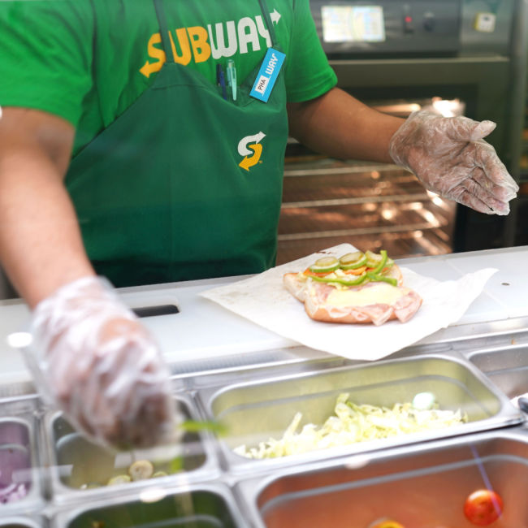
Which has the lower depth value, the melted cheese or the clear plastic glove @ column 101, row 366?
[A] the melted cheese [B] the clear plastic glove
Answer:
B
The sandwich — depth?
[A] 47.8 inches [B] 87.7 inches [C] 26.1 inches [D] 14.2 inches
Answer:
A
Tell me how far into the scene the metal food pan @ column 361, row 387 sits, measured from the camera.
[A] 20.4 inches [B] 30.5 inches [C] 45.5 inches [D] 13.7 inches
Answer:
C
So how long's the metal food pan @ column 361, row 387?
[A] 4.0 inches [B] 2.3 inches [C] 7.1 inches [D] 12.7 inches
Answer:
D
